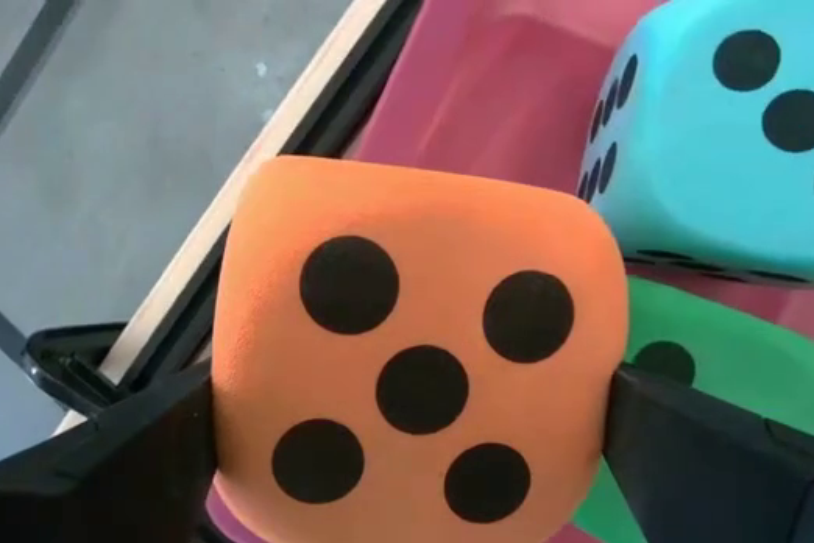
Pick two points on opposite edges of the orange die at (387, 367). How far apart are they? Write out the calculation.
Actual span ~ 7.4 cm
Edges: (214, 346), (606, 395)
Span in the image = sqrt((606 - 214)**2 + (395 - 346)**2) = 395 px
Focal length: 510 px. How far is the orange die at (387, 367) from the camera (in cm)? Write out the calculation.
Distance = focal length * actual span / span in the image = 510 * 7.4 / 395 = 9.6 cm
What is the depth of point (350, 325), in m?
0.089
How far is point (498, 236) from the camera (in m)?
0.090
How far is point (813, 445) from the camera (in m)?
0.066
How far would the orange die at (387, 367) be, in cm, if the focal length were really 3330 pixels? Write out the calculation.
Distance = focal length * actual span / span in the image = 3330 * 7.4 / 395 = 62.4 cm
